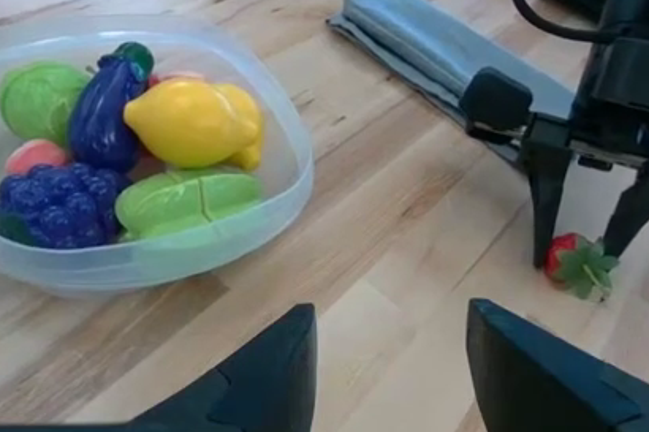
Q1. Suppose someone pokes the pink toy ball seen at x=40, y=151 so it slides left in the picture; does it go away from the centre or toward the centre of the frame?
A1. Away from the centre

Q2. For the pink toy ball to stay on its side of the gripper but get farther away, must it move right or left in the camera's view?
A2. Left

Q3. On which side of the red strawberry seen at x=578, y=263, right or left as the camera sees it, should a brace go so it doesn't tip when the gripper pushes it sideways?
A3. Right

Q4. If the red strawberry seen at x=578, y=263 drifted to the right in the image, would it gain clearance from the dark purple aubergine?
A4. Yes

Q5. Suppose a camera move to centre the bowl seen at x=60, y=34 is too large. Which side of centre will the bowl seen at x=60, y=34 end up on, left or right?
A5. Right

Q6. Sweeping a ruler's edge bottom-to-top across the picture, which object does it meet first, the dark purple aubergine or the red strawberry seen at x=578, y=263?
A6. The red strawberry

